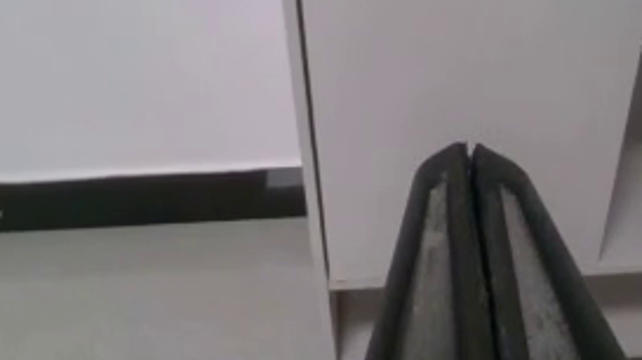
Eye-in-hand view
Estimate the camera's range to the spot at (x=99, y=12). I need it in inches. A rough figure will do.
approximately 26 inches

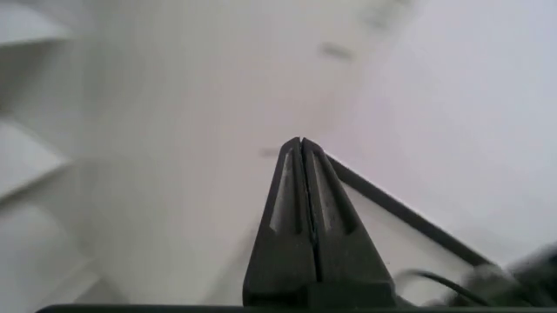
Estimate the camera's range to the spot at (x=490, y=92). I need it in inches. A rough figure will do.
approximately 15 inches

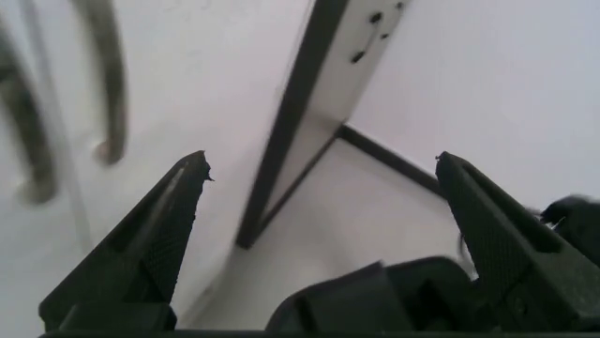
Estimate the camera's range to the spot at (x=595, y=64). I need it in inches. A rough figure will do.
approximately 27 inches

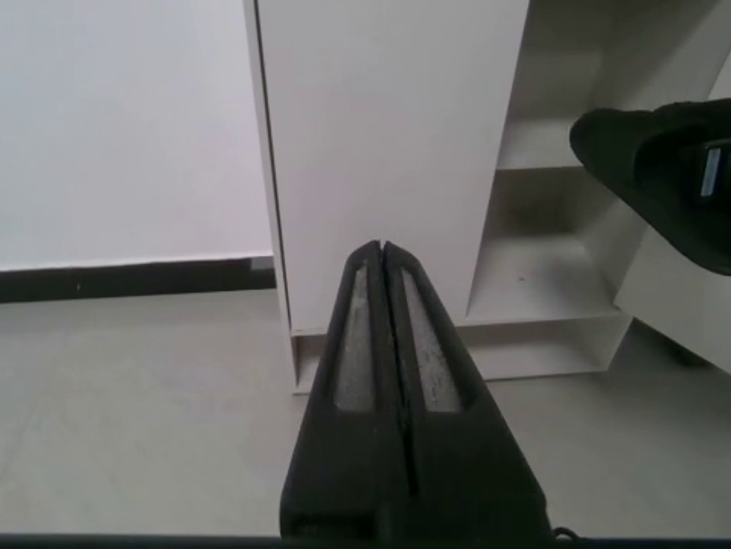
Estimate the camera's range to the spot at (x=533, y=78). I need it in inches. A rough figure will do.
approximately 25 inches

